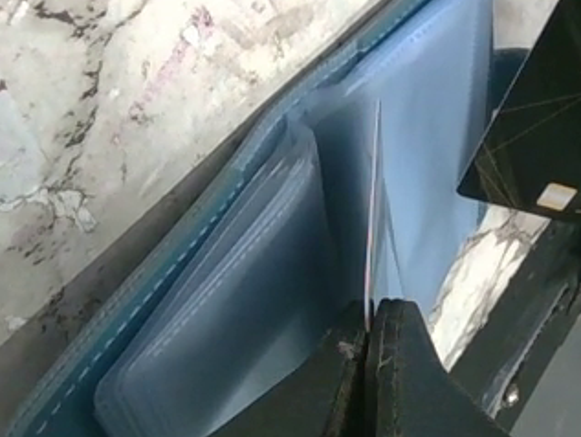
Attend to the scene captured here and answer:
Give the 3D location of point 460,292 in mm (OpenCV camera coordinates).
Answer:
(62, 27, 282)

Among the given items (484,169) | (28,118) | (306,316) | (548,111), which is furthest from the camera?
(484,169)

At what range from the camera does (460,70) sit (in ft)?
0.644

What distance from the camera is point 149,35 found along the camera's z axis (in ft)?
0.413

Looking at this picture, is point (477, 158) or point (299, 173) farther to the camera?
point (477, 158)

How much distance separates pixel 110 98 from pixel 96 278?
0.030 m

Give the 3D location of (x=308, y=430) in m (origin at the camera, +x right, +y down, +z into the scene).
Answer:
(0.002, 0.023, 0.086)

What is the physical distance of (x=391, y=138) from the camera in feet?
0.585

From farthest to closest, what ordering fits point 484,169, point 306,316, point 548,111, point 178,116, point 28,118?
point 484,169
point 548,111
point 306,316
point 178,116
point 28,118

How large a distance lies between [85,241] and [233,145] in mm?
34

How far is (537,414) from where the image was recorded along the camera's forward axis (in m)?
0.459

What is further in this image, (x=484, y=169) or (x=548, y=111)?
(x=484, y=169)

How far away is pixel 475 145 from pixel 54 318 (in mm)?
129

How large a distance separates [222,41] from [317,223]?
4.2 centimetres

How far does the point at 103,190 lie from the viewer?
129 millimetres

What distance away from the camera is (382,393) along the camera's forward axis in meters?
0.096

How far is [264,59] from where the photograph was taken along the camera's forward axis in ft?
0.490

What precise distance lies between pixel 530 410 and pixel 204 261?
13.98 inches

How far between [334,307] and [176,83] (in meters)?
0.066

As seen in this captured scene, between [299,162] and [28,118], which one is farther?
[299,162]

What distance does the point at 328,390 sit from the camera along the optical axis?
98mm

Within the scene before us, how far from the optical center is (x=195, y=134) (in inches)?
5.56

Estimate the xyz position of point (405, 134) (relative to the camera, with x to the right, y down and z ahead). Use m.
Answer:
(0.027, -0.019, 0.184)
